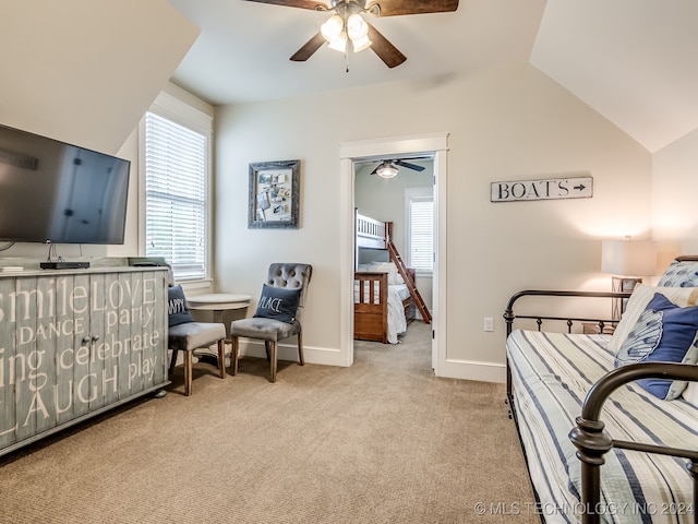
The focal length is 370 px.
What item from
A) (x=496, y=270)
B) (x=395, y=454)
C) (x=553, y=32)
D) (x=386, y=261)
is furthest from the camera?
(x=386, y=261)

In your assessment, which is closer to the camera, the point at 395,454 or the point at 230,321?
the point at 395,454

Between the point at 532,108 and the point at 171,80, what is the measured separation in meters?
3.26

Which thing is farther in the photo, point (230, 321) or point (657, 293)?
point (230, 321)

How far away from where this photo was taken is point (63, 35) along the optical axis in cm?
208

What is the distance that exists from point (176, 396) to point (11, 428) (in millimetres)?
1051

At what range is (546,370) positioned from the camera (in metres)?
1.71

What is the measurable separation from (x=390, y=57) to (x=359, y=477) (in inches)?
100.0

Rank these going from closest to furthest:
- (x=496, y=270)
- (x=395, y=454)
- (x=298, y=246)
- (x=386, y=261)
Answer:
(x=395, y=454) → (x=496, y=270) → (x=298, y=246) → (x=386, y=261)

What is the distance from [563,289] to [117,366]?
11.1 ft

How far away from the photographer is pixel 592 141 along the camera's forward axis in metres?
2.94

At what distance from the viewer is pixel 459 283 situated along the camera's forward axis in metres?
3.29

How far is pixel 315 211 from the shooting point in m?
3.74

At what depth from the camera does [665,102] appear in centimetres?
226

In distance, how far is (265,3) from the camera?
2164 millimetres

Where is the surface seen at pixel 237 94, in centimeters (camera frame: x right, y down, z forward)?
(-115, -172, 378)

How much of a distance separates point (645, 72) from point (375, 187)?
4.95 m

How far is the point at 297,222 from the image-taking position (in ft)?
12.4

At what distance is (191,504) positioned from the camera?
1.59 metres

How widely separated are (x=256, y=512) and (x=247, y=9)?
113 inches

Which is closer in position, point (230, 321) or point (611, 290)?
point (611, 290)

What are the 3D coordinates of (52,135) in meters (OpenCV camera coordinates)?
(-1.95, -0.83, 2.42)

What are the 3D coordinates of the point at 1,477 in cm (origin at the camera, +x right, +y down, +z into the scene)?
(-168, 104, 177)
